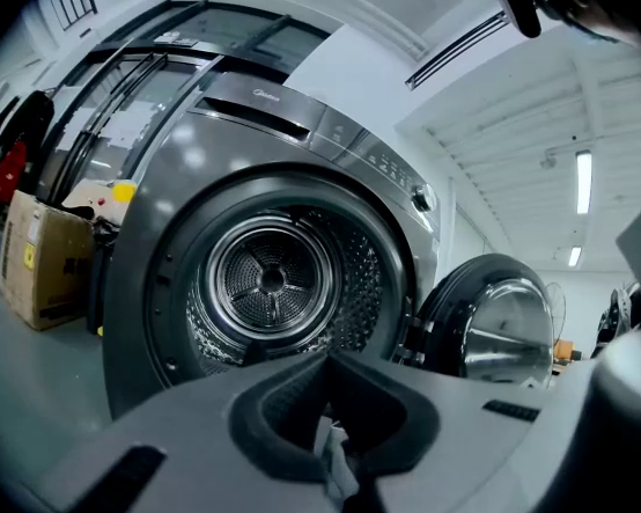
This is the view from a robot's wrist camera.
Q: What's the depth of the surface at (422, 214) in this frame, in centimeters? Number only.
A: 36.0
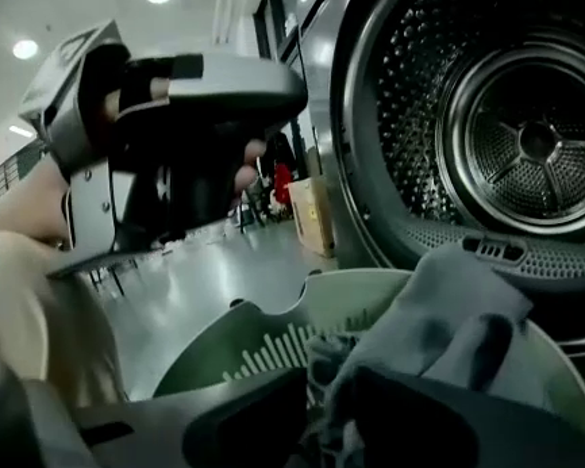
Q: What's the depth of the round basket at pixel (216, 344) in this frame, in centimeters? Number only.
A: 22.9
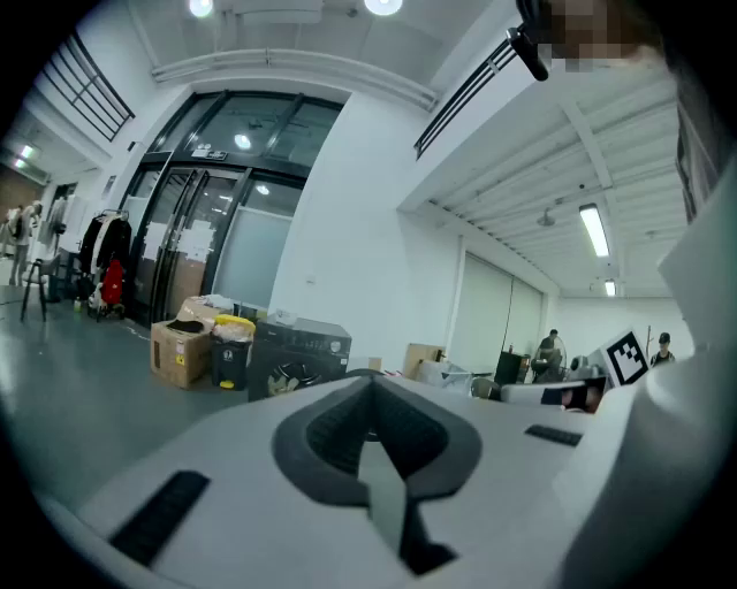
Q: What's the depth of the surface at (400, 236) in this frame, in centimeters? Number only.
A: 212.5
